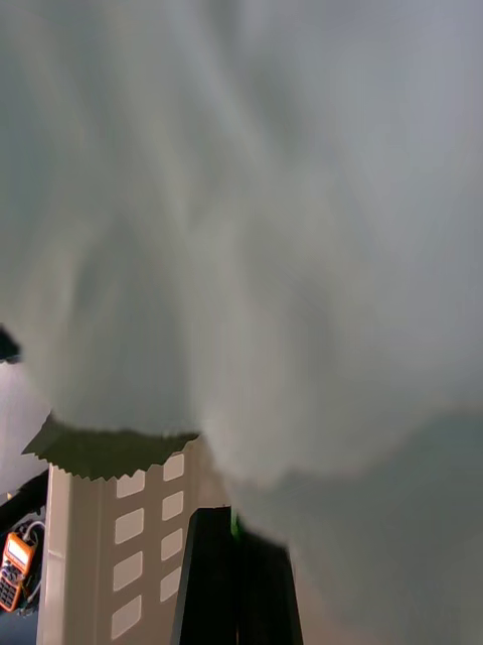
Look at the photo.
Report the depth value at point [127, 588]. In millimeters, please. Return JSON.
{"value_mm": 228}
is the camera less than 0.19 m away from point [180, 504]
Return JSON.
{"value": false}
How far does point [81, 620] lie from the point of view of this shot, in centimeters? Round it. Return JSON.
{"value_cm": 20}
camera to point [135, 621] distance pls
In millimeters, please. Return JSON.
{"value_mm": 231}
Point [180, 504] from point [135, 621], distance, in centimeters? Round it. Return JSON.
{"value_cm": 7}
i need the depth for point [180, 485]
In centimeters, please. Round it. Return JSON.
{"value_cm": 27}
